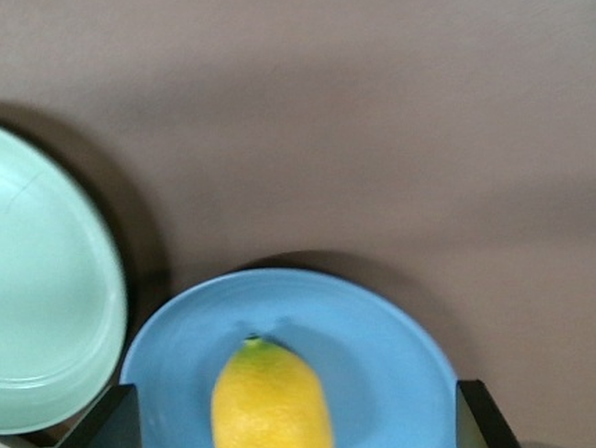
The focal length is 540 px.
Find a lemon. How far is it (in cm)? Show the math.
Pixel: (272, 420)
Edges: (213, 432), (327, 409)
Size in pixels = sqrt((327 - 213)^2 + (432 - 409)^2) = 116 px
Real size: about 5.9 cm
Depth = focal length * real size / size in pixels = 540 * 5.9 / 116 = 27.5 cm
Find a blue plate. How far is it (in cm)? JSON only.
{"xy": [401, 373], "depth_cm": 29.7}
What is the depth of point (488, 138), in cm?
26.8
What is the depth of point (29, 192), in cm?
29.3
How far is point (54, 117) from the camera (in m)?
0.289
